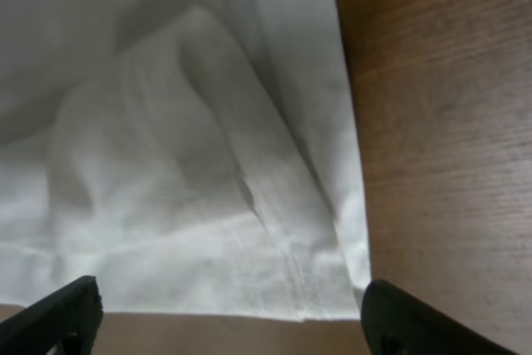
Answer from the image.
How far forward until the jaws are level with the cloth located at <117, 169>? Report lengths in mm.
roughly 44 mm
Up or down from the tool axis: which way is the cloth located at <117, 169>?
up
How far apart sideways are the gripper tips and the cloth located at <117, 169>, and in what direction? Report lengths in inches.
1.8 in to the left
